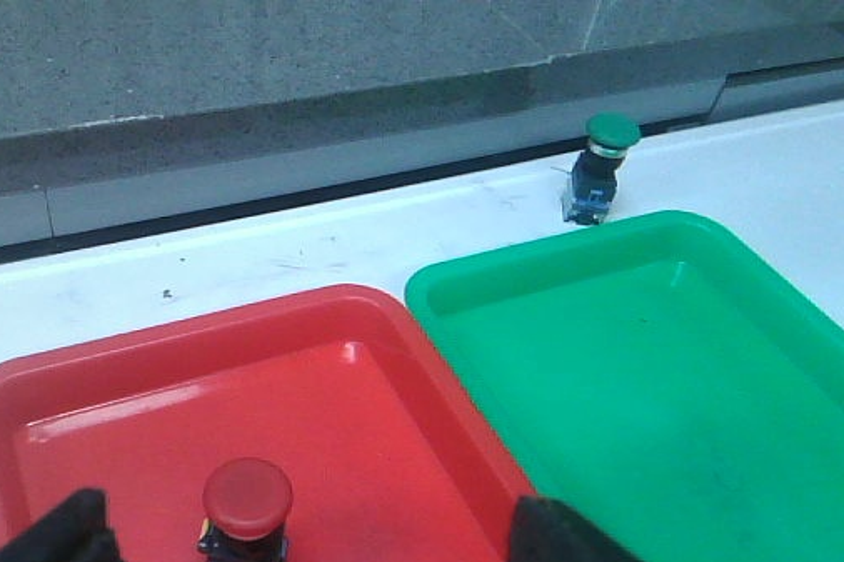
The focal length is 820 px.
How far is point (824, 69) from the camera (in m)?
0.776
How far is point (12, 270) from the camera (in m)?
0.542
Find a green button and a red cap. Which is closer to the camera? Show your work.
Green button: at (614, 132), depth ≈ 58.7 cm
Red cap: at (247, 496), depth ≈ 34.7 cm
Compare the depths: 34.7 < 58.7
Closer: red cap
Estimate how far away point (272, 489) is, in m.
0.351
